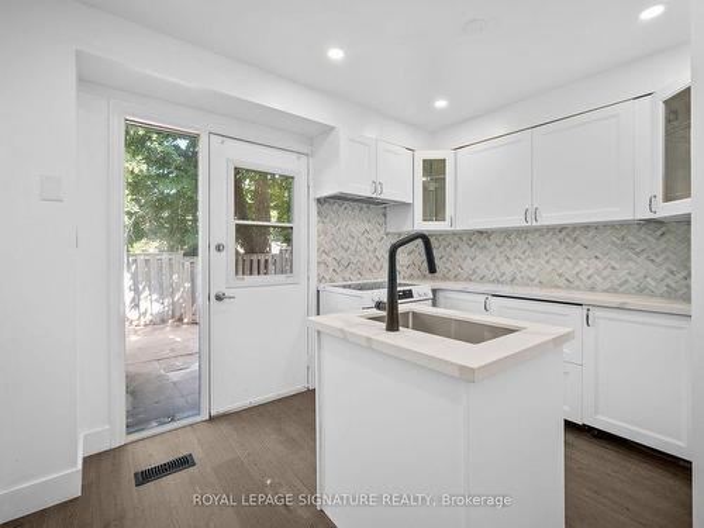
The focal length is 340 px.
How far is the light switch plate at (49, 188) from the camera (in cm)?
167.4
